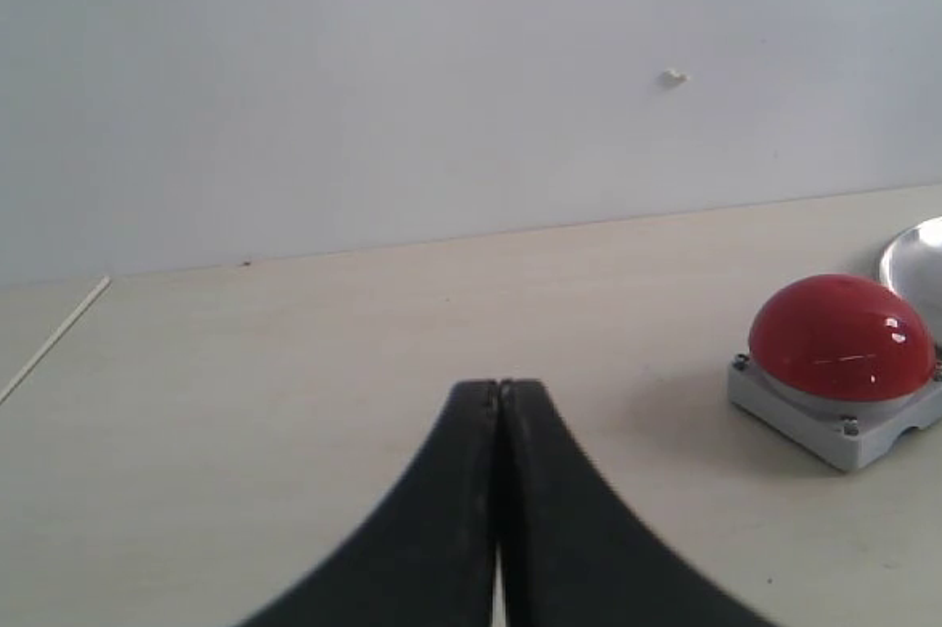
(1) From the tips of the fingers, how far forward along the approach axis is the red button at [838, 343]?
Solution: 0.253m ahead.
(2) The red button at [838, 343], relative to the gripper: left side or right side?
Solution: Right, no doubt.
